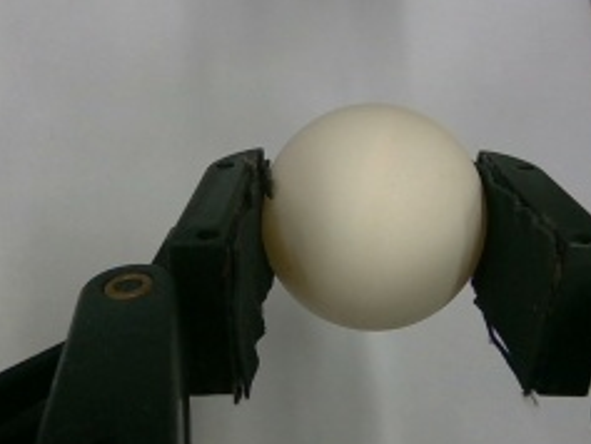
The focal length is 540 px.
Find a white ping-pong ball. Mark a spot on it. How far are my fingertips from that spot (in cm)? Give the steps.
Where the fingertips would meet: pixel (368, 208), depth ≈ 11.2 cm
White ping-pong ball: pixel (375, 203), depth ≈ 7.3 cm
Ahead = object depth − fingertip depth = 7.3 − 11.2 = -3.9 cm
Right of the fingertips ≈ -0.3 cm
Down from the fingertips ≈ -0.3 cm
Total distance = √(ahead² + right² + down²) = √((-3.9)² + (-0.3)² + (-0.3)²) = 3.9 cm
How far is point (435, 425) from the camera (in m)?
0.16
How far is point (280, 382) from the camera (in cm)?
16.2
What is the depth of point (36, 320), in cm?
16.3
